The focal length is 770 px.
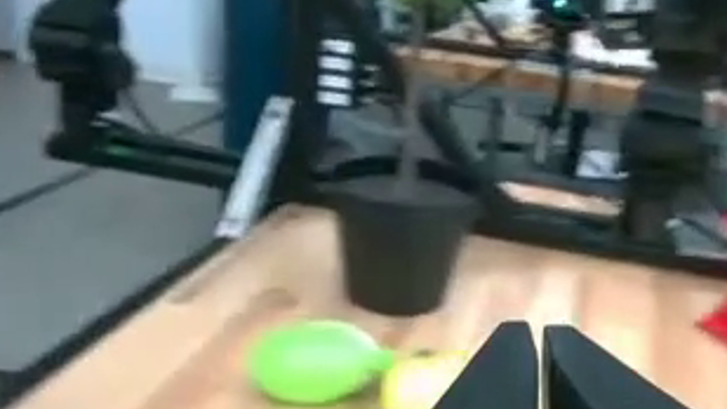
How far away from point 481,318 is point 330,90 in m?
0.291

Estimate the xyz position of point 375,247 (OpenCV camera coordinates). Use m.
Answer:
(0.011, 0.032, 0.567)

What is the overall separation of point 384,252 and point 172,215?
2.710 m

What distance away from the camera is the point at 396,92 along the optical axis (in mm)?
764

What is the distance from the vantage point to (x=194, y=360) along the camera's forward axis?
1.707 feet

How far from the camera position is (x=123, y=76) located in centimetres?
88.6

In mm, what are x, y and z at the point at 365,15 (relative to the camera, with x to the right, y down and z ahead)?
(5, -178, 736)

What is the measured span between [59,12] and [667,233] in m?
0.641

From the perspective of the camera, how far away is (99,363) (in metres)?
0.513

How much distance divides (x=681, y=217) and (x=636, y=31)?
0.327m

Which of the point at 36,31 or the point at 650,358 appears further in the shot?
the point at 36,31

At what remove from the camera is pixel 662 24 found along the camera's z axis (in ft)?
1.450

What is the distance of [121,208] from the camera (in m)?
3.218

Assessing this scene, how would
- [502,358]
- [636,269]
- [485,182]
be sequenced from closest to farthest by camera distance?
1. [502,358]
2. [636,269]
3. [485,182]

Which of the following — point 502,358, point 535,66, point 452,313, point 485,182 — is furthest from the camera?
point 535,66

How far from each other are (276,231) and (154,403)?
28.1cm

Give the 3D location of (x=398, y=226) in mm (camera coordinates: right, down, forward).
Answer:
(27, 16, 551)

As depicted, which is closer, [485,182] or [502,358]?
[502,358]

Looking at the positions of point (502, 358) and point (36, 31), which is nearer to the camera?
point (502, 358)

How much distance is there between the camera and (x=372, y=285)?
1.919 feet

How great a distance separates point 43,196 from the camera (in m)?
3.290

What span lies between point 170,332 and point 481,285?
250 mm

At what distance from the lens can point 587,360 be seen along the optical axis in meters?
0.090
